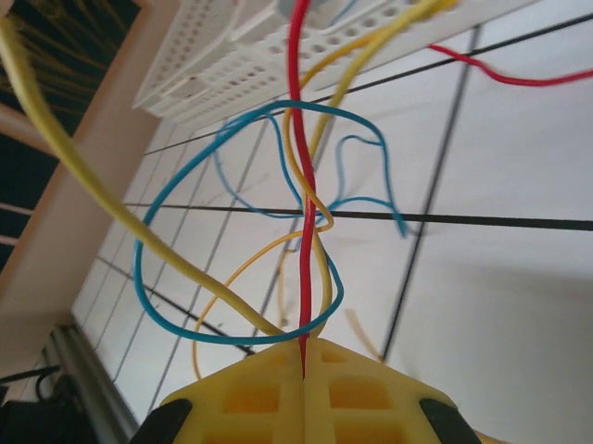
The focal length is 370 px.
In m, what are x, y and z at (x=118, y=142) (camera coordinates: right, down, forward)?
(-0.349, -0.163, 0.713)

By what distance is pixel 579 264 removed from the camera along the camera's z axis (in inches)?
5.05

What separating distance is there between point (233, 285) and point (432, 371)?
0.17 metres

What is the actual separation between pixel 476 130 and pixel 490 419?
0.13 m

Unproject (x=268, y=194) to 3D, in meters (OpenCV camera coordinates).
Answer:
(-0.023, -0.026, 0.301)

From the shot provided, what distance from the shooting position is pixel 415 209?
189 mm

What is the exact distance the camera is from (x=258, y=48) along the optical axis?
262 millimetres

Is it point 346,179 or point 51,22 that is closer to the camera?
point 346,179

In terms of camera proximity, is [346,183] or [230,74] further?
[230,74]

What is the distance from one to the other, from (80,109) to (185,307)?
543 mm

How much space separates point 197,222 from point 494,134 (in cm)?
29.0

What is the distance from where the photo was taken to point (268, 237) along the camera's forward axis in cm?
27.6

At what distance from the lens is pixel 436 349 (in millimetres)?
153

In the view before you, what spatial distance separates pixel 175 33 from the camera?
0.49 metres

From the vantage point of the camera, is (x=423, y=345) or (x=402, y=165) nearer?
(x=423, y=345)

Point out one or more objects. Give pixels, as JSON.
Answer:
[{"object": "red cable", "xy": [306, 233]}]

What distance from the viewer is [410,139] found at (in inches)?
8.30

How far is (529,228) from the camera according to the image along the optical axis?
14.5 centimetres
